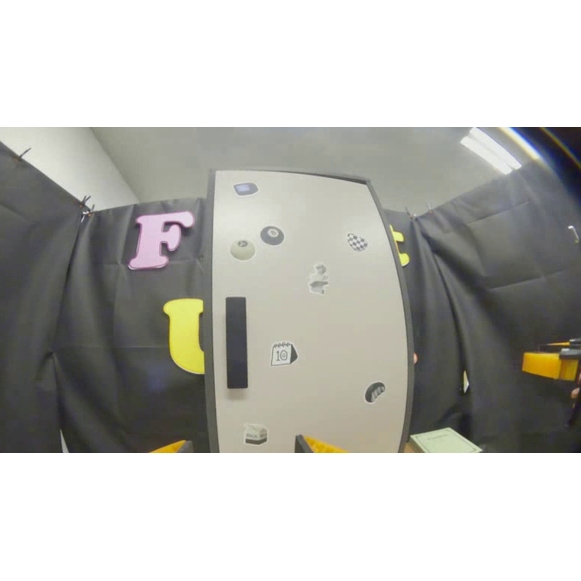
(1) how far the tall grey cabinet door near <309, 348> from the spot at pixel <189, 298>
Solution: around 73.6 centimetres
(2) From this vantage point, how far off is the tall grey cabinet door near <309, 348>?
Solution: around 43.0 centimetres
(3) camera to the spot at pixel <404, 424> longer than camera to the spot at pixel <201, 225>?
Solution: nope
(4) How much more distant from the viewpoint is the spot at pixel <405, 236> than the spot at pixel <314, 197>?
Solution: around 67.2 centimetres
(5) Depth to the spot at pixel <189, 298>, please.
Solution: around 98.4 centimetres
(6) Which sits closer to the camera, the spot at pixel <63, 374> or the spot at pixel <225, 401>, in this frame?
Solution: the spot at pixel <225, 401>
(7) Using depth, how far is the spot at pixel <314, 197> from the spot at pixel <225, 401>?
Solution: around 53.9 centimetres
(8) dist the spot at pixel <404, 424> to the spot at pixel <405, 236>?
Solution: around 111.6 centimetres
